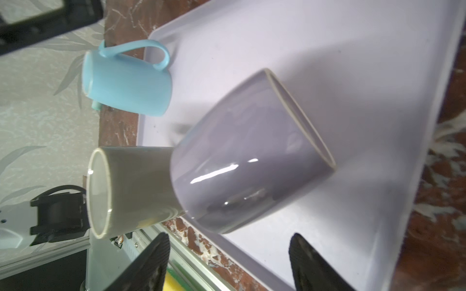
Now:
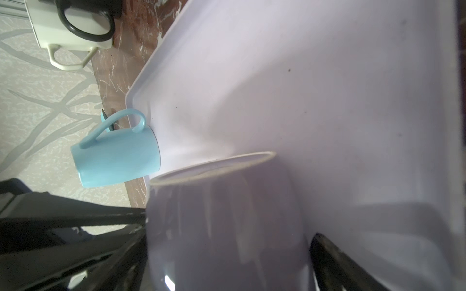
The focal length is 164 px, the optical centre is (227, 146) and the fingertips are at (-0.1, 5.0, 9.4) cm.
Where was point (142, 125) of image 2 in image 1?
[164, 64]
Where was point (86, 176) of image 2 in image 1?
[95, 85]
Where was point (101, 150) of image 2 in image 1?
[119, 67]
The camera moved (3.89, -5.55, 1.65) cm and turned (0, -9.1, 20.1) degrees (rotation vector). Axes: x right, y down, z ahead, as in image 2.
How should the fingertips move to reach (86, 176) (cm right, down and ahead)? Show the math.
Same point in image 1: (95, 85)
Lens distortion: small, but non-square pixels can throw off triangulation
Depth ≈ 22.0 cm
Right of the camera ≈ -18.8 cm
Down from the camera ≈ 3.8 cm
From the fingertips = (right, down, depth) - fingertips = (-18.8, 3.8, 22.0) - (-0.1, 5.0, 9.4) = (-18.7, -1.2, 12.6) cm
Is that point where the fingertips would close? no
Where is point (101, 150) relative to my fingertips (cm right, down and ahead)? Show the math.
Same point in image 1: (119, 67)
Lens distortion: small, but non-square pixels can throw off triangulation
Depth ≈ 22.8 cm
Right of the camera ≈ -17.5 cm
Down from the camera ≈ 0.4 cm
From the fingertips = (right, down, depth) - fingertips = (-17.5, 0.4, 22.8) - (-0.1, 5.0, 9.4) = (-17.4, -4.6, 13.4) cm
Is that point where the fingertips would close? no
